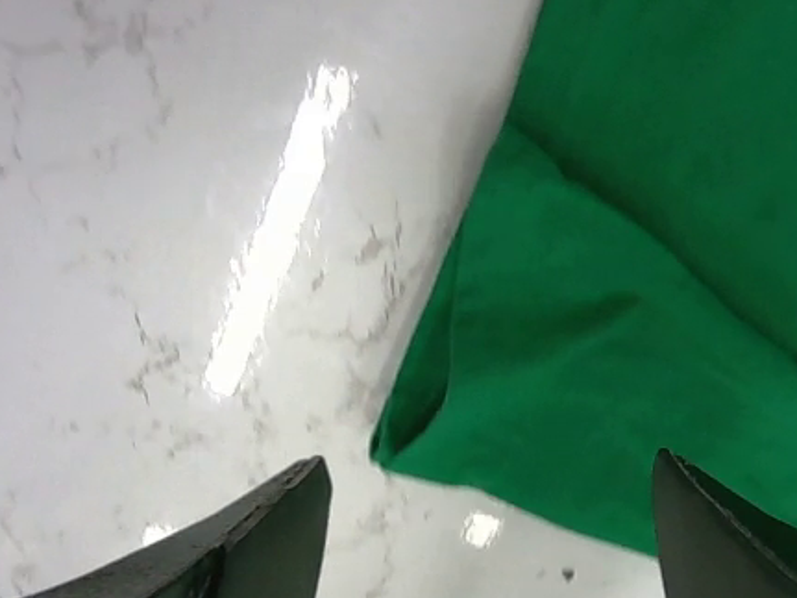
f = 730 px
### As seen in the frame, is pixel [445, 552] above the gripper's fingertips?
no

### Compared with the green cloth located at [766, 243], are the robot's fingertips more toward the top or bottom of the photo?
bottom

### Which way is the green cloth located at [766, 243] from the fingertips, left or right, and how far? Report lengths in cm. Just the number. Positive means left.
-9.6

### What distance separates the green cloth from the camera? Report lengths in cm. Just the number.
25.0

